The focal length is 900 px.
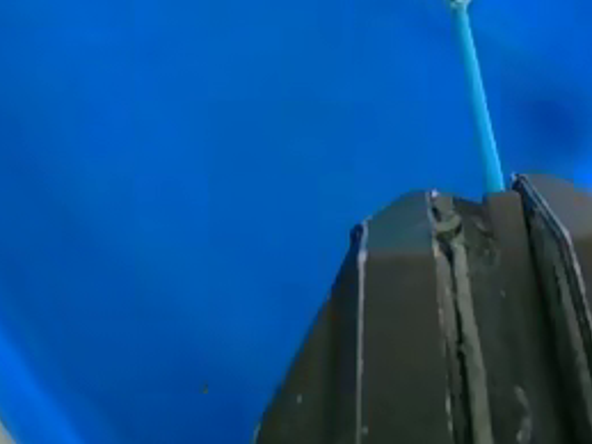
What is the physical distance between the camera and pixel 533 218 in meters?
0.08

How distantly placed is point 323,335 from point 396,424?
0.47 inches

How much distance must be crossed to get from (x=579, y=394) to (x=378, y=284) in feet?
0.06

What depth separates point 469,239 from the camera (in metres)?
0.08

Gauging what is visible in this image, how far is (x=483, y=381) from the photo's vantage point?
65 mm

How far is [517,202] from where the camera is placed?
0.271 feet

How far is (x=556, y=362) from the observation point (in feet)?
0.22

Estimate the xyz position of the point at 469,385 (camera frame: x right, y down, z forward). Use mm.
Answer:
(12, 12, 64)

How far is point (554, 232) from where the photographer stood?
7.2 cm

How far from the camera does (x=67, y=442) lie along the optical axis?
0.650 ft

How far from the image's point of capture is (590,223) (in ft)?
0.24

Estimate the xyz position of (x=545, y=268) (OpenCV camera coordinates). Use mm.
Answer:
(20, 4, 72)

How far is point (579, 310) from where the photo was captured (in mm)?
65

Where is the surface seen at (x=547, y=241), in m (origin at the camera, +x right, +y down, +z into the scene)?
(0.021, 0.002, 0.073)
